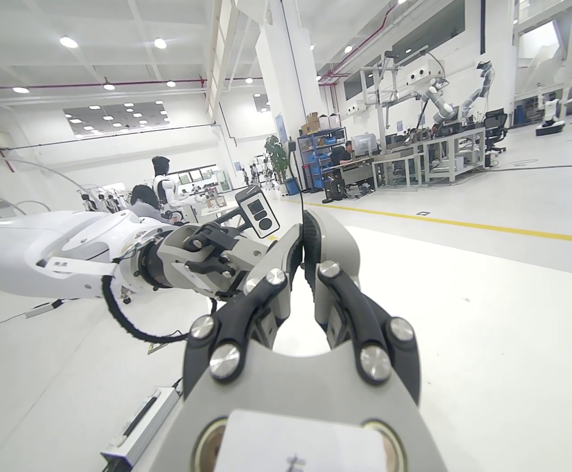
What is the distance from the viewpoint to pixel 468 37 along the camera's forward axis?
450.6cm

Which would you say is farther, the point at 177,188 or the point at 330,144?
the point at 330,144

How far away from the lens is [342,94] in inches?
254.01

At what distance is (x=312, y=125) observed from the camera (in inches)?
159.05

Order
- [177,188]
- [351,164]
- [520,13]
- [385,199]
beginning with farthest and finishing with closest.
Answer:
1. [520,13]
2. [351,164]
3. [385,199]
4. [177,188]

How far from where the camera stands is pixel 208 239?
173mm

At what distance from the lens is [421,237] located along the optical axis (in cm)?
191.4

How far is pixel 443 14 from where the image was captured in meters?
4.646

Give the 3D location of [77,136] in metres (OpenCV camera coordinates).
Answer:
(-6.020, -2.247, 5.303)

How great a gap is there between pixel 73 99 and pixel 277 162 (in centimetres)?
569.1

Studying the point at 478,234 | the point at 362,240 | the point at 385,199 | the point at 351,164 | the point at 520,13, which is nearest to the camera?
the point at 362,240

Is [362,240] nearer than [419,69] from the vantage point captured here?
Yes

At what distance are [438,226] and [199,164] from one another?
681.3cm

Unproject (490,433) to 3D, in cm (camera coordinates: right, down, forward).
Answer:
(19.2, 21.7, 20.1)

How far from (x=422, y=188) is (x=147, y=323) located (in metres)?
3.935

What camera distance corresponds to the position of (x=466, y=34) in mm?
4512

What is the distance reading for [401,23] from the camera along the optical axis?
496.7cm

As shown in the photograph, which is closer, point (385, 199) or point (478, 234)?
point (478, 234)

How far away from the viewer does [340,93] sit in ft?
21.286

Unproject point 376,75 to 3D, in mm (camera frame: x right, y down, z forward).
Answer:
(1327, -2624, 3595)

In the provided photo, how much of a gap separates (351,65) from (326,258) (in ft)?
26.070

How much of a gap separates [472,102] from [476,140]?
847 mm

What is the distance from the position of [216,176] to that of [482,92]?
6.568 meters
